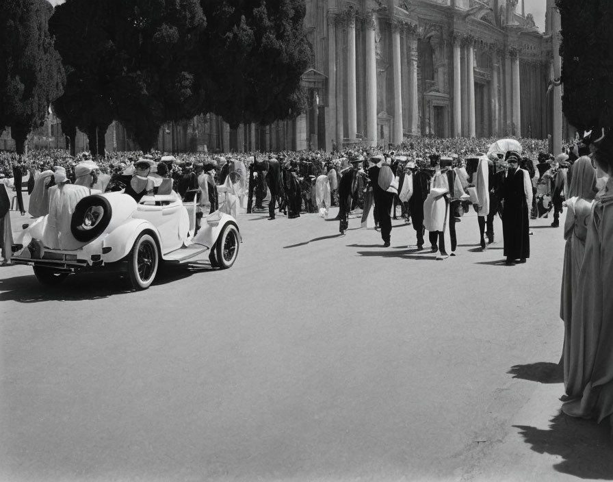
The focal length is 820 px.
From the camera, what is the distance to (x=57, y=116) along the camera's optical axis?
40.1 m

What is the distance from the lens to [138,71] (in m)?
35.0

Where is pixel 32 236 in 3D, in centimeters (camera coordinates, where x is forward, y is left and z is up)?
(979, 329, 5)

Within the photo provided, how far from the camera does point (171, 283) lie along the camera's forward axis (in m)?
10.3

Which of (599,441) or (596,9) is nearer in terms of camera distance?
(599,441)

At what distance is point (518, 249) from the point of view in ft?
38.4

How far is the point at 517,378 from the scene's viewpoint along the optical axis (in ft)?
18.5

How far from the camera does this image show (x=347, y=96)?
4475 cm

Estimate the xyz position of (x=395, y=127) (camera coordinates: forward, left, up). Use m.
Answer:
(49.53, -5.42, 6.88)

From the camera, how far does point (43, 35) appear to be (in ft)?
124

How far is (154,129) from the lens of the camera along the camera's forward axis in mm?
35938

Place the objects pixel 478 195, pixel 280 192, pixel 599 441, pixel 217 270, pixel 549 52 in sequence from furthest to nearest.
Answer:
pixel 549 52 → pixel 280 192 → pixel 478 195 → pixel 217 270 → pixel 599 441

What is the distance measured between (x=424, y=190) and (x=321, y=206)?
5732 millimetres

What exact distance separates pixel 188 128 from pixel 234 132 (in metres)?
4.64

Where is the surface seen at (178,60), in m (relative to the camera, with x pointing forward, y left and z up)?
(35.59, 5.57, 7.87)

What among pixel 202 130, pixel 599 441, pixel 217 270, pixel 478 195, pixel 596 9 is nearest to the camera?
pixel 599 441

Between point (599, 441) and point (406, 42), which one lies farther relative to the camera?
point (406, 42)

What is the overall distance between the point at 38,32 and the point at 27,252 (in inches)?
1207

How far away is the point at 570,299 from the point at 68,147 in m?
60.6

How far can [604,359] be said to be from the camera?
4.56m

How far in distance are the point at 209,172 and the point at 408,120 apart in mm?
33488

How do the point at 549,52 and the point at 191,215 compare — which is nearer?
the point at 191,215

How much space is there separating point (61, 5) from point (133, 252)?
1241 inches
